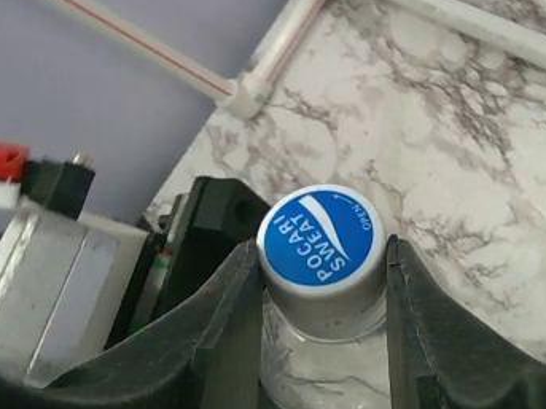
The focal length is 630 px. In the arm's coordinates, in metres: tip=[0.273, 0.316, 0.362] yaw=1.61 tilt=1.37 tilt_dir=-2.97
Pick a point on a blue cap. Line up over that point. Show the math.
Blue cap: at (320, 241)
Where the gripper would land: (330, 256)
Offset right in the picture: about 0.007 m
Offset up in the picture: about -0.001 m
Picture right, in the arm's axes = (cos(yaw), sin(yaw)) = (cos(1.61), sin(1.61)) = (-0.039, 0.999)
Picture up, in the arm's axes = (-sin(yaw), cos(yaw)) = (-0.999, -0.039)
Move = offset right * picture right + offset up * picture up = 0.007 * (-0.039, 0.999) + (-0.001) * (-0.999, -0.039) = (0.001, 0.007) m
Goal = tip + move = (0.273, 0.316) + (0.001, 0.007) = (0.274, 0.323) m
Distance to move = sqrt(0.001^2 + 0.007^2) = 0.007 m
Lined up already (within 0.02 m)? 0.007 < 0.02, so yes
